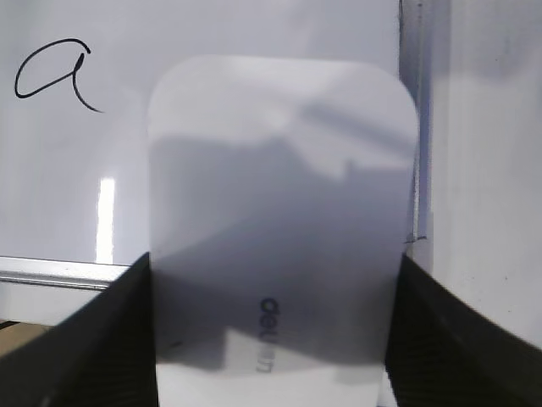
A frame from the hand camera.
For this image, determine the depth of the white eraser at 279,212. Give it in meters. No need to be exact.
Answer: Approx. 0.10 meters.
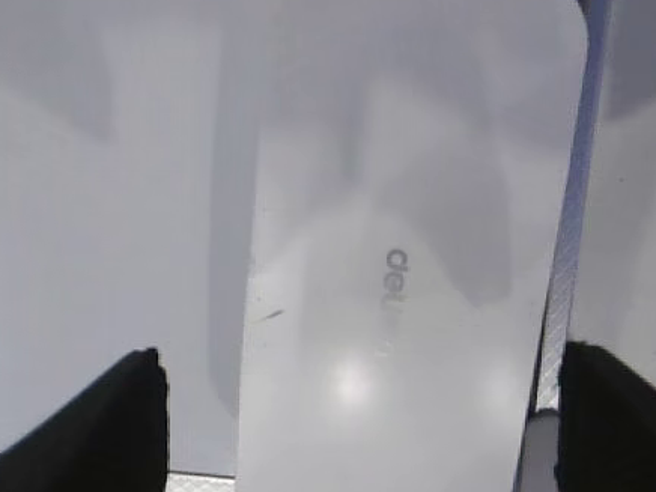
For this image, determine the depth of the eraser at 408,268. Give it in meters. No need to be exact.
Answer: Approx. 0.15 meters.
